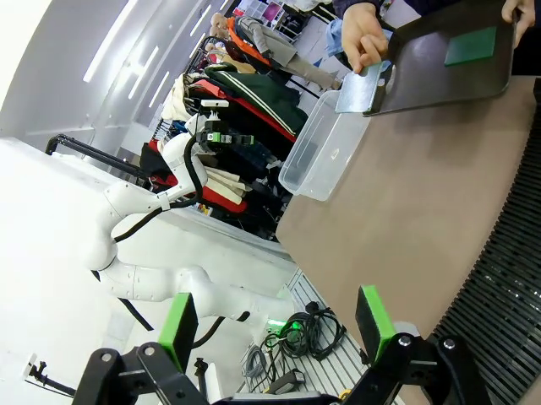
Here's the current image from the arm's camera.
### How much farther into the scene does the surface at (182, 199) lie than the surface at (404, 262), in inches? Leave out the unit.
15.9

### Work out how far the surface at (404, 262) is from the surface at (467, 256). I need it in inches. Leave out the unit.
5.3

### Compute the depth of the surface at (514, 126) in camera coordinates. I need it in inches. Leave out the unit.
15.0

